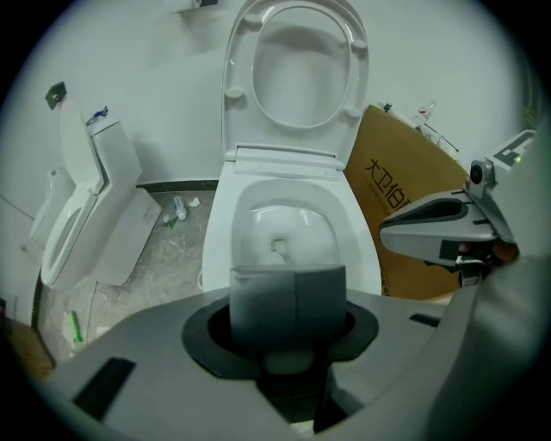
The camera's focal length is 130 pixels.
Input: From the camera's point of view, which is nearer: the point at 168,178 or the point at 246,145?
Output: the point at 246,145
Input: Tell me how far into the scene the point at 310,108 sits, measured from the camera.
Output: roughly 29.7 cm
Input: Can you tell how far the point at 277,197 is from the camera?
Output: roughly 40.1 cm
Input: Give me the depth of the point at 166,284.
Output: roughly 48.9 cm
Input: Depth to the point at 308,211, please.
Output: roughly 44.0 cm
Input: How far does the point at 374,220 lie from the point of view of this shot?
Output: roughly 48.8 cm
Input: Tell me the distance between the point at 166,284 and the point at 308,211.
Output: roughly 74.5 cm
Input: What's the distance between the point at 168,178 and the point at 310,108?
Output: roughly 96.1 cm
